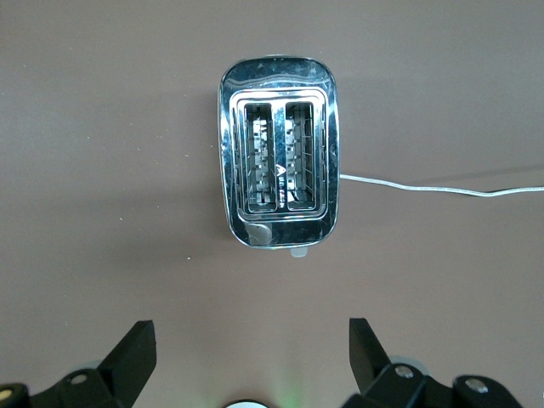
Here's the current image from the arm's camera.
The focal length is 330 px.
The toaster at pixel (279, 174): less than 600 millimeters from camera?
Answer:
yes
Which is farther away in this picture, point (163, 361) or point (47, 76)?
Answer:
point (163, 361)
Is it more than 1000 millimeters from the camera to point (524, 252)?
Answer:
no
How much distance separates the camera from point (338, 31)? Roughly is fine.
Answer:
roughly 563 millimeters
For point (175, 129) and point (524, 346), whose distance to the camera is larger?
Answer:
point (524, 346)
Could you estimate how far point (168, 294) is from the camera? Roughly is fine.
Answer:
roughly 642 millimeters
